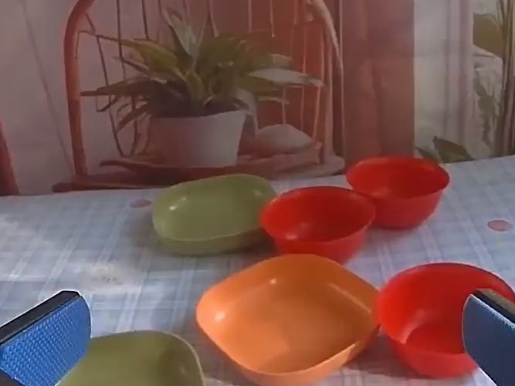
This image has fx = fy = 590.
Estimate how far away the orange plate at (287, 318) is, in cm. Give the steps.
Real size: about 13.5 cm
Opposite edges: (226, 355), (360, 279)
Apparent size = sqrt((360 - 226)^2 + (355 - 279)^2) = 154 px
Depth = focal length * real size / apparent size = 590 * 13.5 / 154 = 51.7 cm
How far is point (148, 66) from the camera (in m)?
0.820
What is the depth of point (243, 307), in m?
0.522
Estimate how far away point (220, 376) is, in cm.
45.8
